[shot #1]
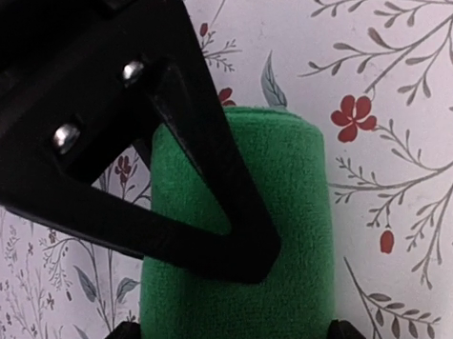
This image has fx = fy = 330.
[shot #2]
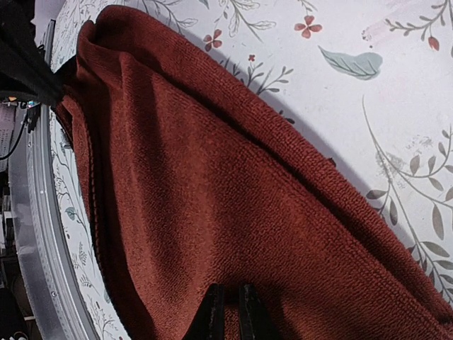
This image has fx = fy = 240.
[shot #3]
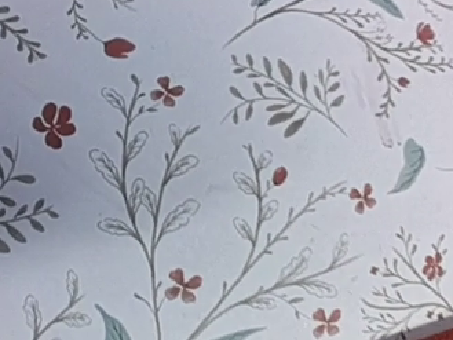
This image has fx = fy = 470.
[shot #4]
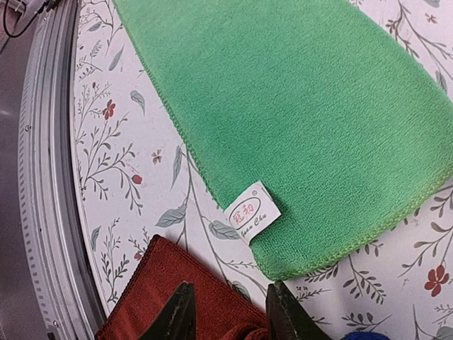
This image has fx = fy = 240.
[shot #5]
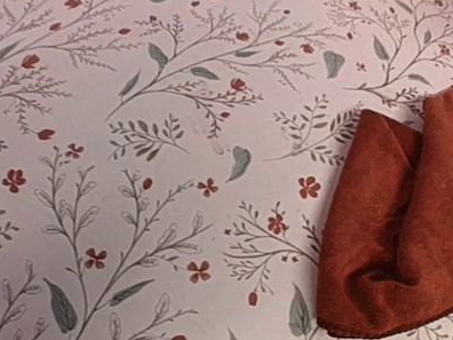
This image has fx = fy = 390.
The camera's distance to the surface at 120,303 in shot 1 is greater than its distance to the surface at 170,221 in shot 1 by 105 mm.
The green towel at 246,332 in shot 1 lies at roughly 85 mm from the camera.
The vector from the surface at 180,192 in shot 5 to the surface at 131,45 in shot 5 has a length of 132 mm.
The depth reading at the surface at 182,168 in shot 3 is 179 mm.
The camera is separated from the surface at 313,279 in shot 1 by 93 mm.
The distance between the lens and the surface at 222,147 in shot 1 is 82 mm.
